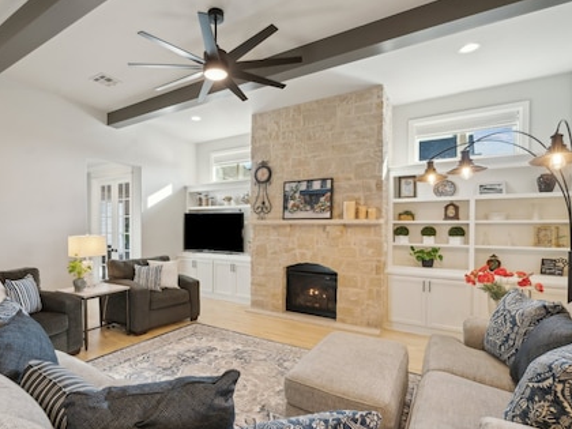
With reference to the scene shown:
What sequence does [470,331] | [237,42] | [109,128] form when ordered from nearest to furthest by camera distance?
[470,331] < [237,42] < [109,128]

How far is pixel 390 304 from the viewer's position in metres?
4.28

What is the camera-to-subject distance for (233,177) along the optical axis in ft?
20.9

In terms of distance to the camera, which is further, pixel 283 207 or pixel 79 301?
pixel 283 207

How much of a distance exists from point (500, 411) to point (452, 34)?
2.84 metres

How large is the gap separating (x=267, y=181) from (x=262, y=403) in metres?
3.26

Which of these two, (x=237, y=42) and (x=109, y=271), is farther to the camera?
(x=109, y=271)

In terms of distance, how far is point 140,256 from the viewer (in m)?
5.30

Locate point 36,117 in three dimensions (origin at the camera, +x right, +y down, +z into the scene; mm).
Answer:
(-3149, -1211, 3870)

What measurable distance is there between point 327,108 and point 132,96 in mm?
2541

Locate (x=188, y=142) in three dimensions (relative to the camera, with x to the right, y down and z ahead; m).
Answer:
(-1.94, -1.38, 6.41)

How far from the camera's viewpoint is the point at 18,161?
12.0 ft

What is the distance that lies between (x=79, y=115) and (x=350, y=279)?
169 inches

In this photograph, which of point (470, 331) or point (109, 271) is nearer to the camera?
point (470, 331)

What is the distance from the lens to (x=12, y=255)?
3555mm

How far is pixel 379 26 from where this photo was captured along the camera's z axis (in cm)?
300

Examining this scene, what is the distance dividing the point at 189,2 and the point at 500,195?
3732mm

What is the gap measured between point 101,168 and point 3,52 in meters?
3.30

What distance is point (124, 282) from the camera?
3788 millimetres

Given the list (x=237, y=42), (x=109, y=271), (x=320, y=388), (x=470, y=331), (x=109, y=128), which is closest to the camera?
(x=320, y=388)

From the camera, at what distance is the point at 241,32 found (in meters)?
3.04

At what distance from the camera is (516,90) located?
14.4 ft

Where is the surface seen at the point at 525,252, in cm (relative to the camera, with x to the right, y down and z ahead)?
(264, 47, 425)
